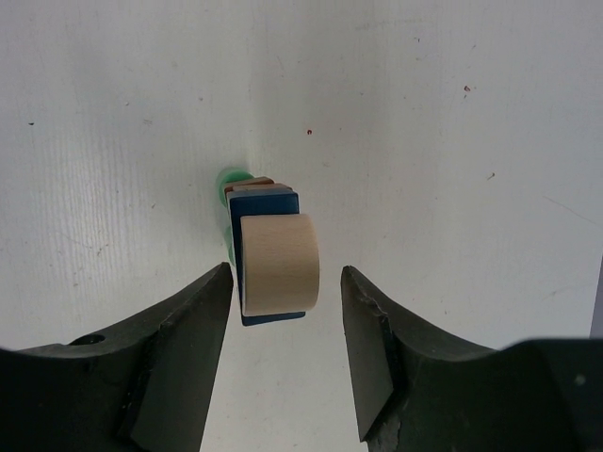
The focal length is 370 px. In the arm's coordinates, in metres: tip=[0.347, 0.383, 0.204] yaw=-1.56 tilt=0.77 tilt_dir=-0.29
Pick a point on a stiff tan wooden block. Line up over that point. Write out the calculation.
Stiff tan wooden block: pixel (279, 247)
Going straight down, the gripper lands at: (286, 272)
Gap right in the picture ≈ -0.004 m
Gap up in the picture ≈ 0.011 m
Picture right, in the arm's axes = (cos(yaw), sin(yaw)) = (cos(-1.56), sin(-1.56)) = (0.011, -1.000)
Picture up, in the arm's axes = (-sin(yaw), cos(yaw)) = (1.000, 0.011)
Move = gap right * picture right + gap up * picture up = -0.004 * (0.011, -1.000) + 0.011 * (1.000, 0.011) = (0.011, 0.004) m
Goal = tip + move = (0.347, 0.383) + (0.011, 0.004) = (0.358, 0.387) m
Distance to move = sqrt(0.011^2 + 0.004^2) = 0.012 m
Lined up before the move (within 0.02 m)? 0.012 < 0.02, so yes
